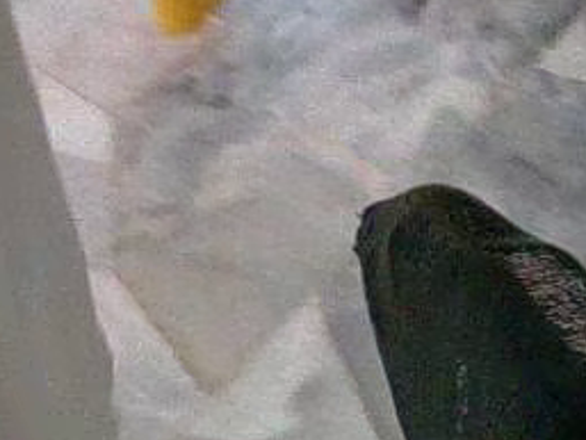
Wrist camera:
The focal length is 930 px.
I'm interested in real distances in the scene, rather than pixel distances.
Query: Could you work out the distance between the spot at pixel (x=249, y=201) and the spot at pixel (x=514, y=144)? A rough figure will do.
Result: approximately 28 centimeters
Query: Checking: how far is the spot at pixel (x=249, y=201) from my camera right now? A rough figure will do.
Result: approximately 93 centimeters
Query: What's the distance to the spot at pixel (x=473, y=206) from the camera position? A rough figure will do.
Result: approximately 9 centimeters
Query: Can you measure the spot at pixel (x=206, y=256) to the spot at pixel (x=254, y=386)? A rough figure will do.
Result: approximately 14 centimeters
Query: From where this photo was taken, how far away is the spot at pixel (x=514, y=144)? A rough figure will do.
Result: approximately 100 centimeters
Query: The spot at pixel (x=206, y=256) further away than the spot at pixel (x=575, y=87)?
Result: no
